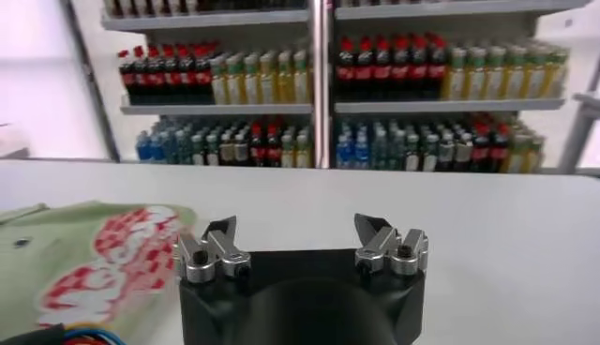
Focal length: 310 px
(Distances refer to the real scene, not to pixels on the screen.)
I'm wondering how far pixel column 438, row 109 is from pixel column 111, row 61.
It comes to 208.4 centimetres.
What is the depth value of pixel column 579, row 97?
It's roughly 103.8 centimetres from the lens.
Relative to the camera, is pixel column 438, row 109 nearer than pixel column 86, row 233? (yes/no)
No.
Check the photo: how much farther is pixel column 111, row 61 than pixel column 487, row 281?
177.1 centimetres farther.
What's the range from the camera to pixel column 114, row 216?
Somewhere near 41.3 centimetres.
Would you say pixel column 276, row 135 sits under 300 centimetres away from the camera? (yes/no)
Yes.
